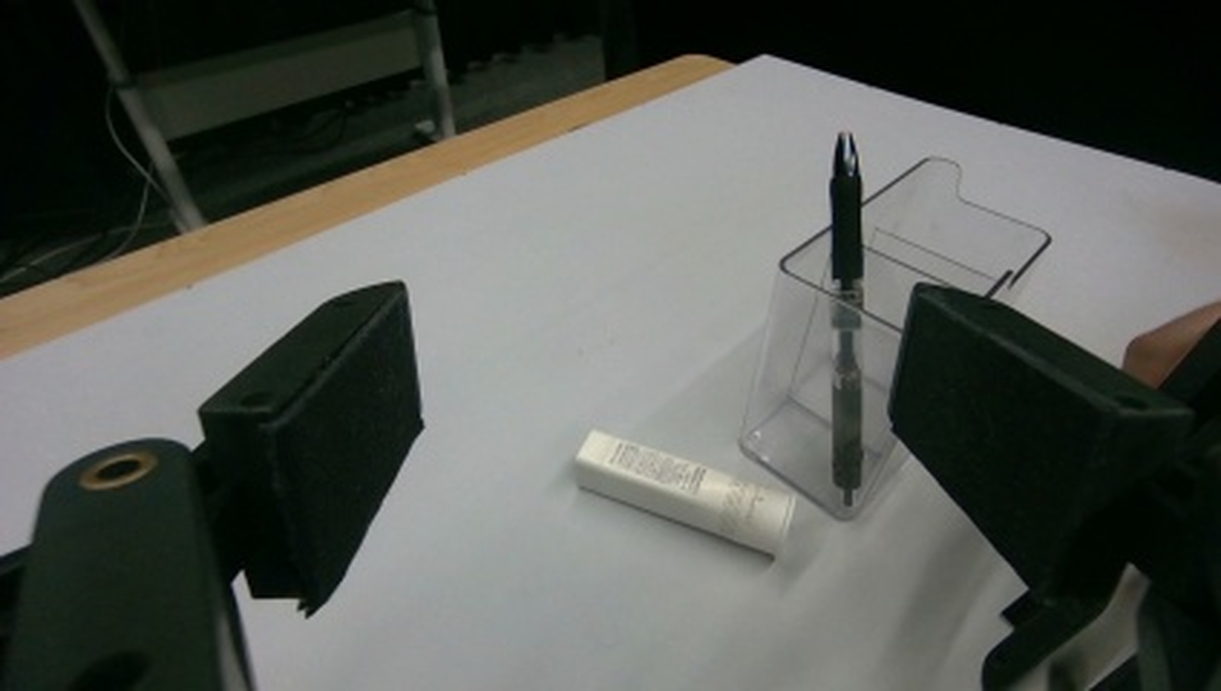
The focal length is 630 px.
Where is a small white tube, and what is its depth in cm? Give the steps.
Pixel: (655, 482)
Edge pixels: (576, 457), (787, 526)
Span in the image = √((787 − 576)² + (526 − 457)²) = 222 px
True span ≈ 8.7 cm
Distance = focal length × true span / span in the image = 630 × 8.7 / 222 = 24.7 cm
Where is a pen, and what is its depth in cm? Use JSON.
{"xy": [845, 168], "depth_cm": 22.7}
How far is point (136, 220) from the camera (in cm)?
159.0
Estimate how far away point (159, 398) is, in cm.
30.8
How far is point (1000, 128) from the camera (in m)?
0.552
